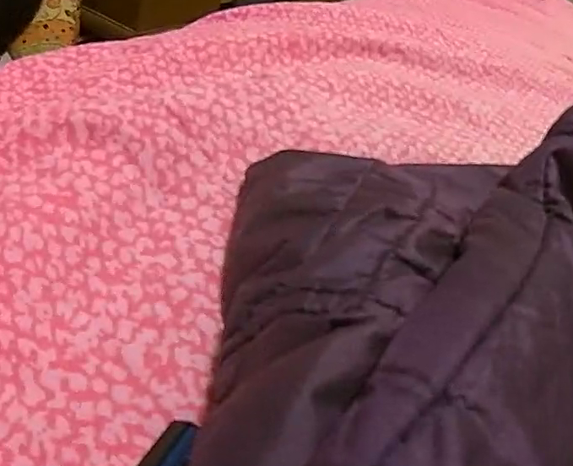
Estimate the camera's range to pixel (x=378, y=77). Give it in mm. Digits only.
270
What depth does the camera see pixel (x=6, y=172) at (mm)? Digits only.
152
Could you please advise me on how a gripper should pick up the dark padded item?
Pinch a thick fold of the fabric gently and lift slowly so that it doesn't slip or snag.
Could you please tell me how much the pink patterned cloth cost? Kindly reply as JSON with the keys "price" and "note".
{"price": null, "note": "The price can't be told from the photo."}
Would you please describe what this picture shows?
A dark purple, padded garment-like item with a shiny fabric lies on a pink patterned cloth, with a small dark and blue object partly visible at the bottom edge.
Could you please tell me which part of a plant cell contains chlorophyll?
Chlorophyll is found in the chloroplasts of a plant cell.
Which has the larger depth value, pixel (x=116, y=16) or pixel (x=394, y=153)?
pixel (x=116, y=16)
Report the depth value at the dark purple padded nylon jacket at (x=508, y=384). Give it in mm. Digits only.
88
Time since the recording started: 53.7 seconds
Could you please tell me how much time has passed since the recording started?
53.7 seconds have passed since the recording started.
